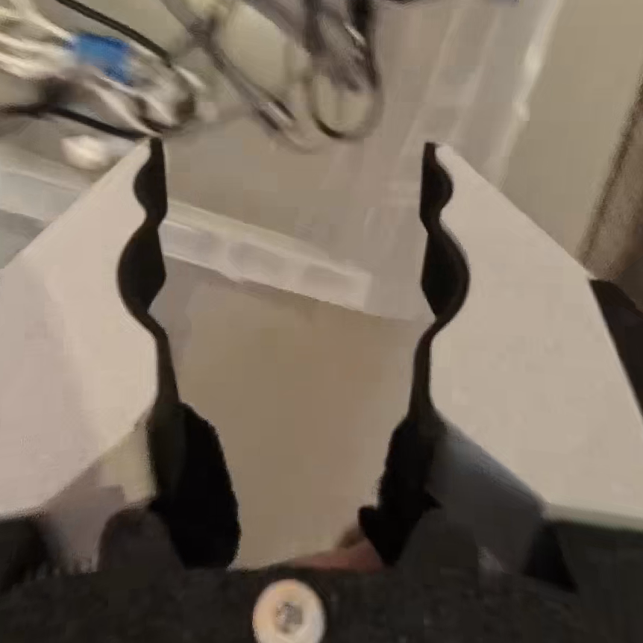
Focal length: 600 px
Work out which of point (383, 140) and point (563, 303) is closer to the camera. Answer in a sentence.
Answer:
Comparing point (383, 140) with point (563, 303), the nearer to the camera is point (563, 303).
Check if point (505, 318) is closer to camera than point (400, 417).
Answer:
yep
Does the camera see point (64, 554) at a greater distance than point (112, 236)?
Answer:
nope
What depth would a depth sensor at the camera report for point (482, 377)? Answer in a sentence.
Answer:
The distance from the camera to point (482, 377) comes out to 7.9 cm.
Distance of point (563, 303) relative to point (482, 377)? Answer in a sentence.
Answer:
The segment joining point (482, 377) and point (563, 303) has a length of 2.0 cm.
